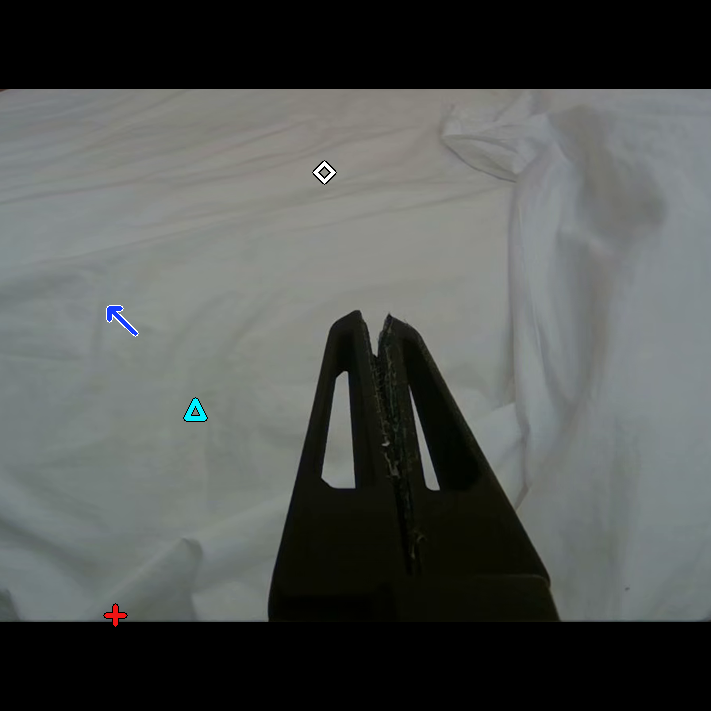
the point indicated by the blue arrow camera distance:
386 millimeters.
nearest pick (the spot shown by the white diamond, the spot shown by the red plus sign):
The spot shown by the red plus sign.
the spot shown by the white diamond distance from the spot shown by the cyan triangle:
316 millimeters.
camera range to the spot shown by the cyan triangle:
369 millimeters.
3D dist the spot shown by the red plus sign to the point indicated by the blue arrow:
219 millimeters.
